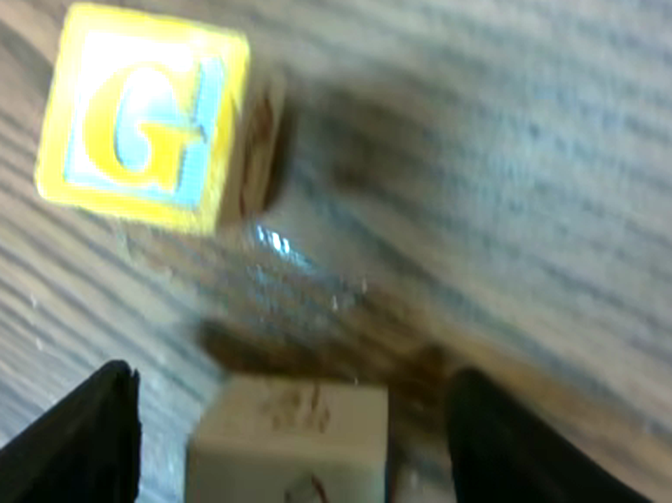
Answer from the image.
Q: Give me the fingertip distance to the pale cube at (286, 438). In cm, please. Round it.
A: 1 cm
